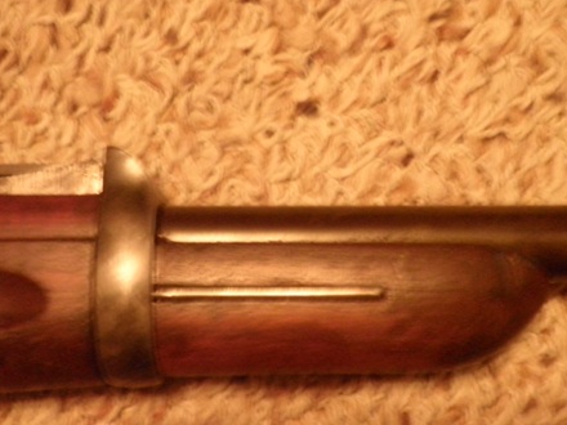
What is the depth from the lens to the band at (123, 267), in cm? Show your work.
Edges: (124, 151), (120, 387)
Actual size across the view: about 5.6 cm
Size in the image = sqrt((124 - 120)^2 + (387 - 151)^2) = 236 px
Focal length: about 740 px
Distance from the camera = focal length * actual size / size in the image = 740 * 5.6 / 236 = 17.6 cm
